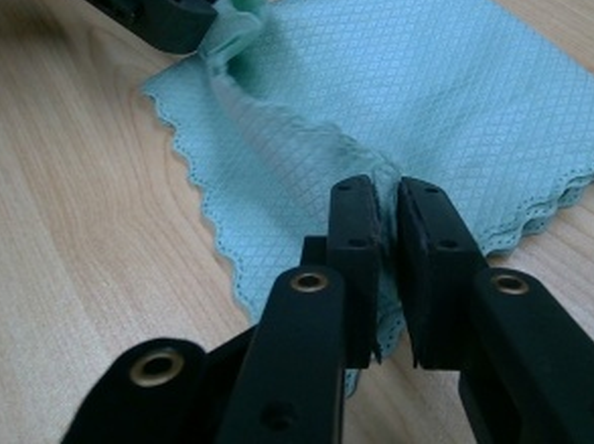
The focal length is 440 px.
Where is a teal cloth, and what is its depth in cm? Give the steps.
Position in the image: (376, 76)
Edge pixels: (189, 168), (572, 63)
Size in pixels = √((572 − 189)² + (168 − 63)²) = 397 px
Real size ≈ 11.8 cm
Depth = focal length × real size / size in pixels = 440 × 11.8 / 397 = 13.1 cm
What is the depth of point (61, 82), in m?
0.17
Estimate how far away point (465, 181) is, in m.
0.11
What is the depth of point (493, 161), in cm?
11.3
